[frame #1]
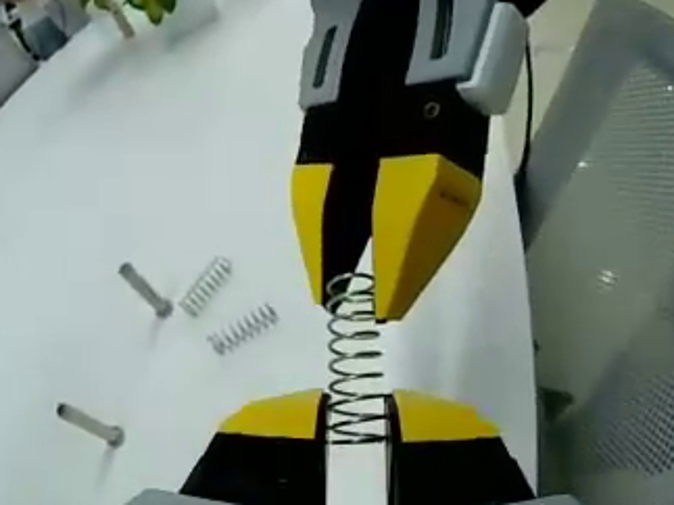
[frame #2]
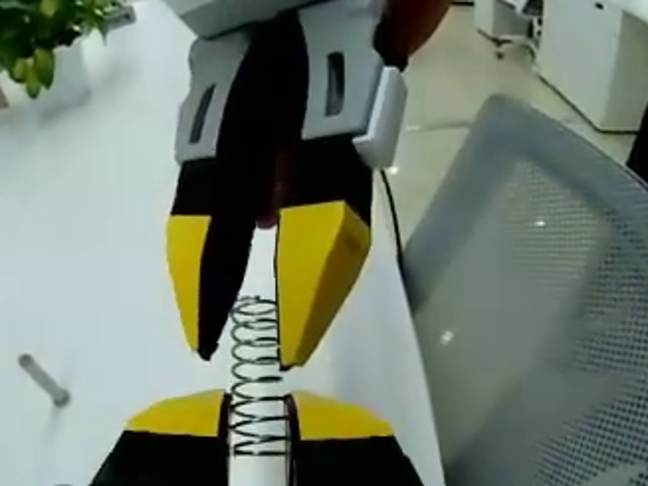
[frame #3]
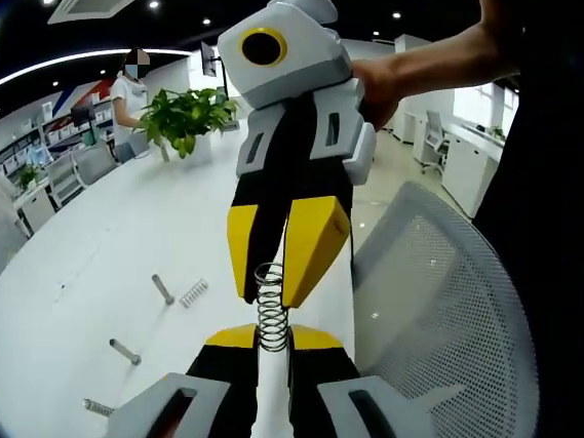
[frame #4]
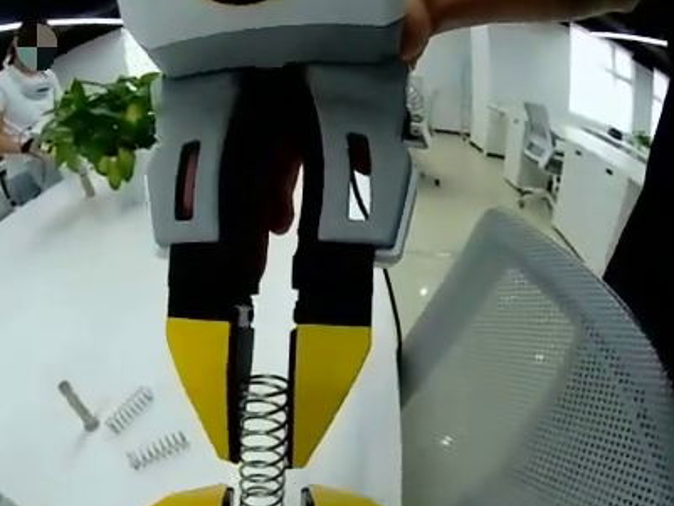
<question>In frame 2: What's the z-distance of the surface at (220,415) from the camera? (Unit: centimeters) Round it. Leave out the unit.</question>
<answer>9</answer>
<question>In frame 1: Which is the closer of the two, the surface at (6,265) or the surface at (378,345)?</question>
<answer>surface at (378,345)</answer>
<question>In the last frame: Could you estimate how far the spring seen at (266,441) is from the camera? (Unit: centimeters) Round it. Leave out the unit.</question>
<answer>9</answer>
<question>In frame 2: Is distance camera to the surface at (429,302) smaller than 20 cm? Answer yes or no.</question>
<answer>no</answer>
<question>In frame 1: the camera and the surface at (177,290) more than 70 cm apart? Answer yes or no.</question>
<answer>no</answer>
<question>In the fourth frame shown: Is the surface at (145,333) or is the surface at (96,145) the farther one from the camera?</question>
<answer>surface at (96,145)</answer>
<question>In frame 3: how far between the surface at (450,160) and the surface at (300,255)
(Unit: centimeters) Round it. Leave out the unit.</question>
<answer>279</answer>
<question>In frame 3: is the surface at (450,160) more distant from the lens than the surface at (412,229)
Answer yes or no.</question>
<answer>yes</answer>
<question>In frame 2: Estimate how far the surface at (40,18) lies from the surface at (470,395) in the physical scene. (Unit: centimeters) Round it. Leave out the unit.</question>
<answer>77</answer>
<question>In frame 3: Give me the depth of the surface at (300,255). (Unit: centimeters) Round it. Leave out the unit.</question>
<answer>8</answer>
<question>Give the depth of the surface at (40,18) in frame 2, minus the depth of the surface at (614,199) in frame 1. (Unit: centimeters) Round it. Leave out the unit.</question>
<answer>25</answer>
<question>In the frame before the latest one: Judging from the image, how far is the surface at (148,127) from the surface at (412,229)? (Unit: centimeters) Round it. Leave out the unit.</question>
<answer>85</answer>
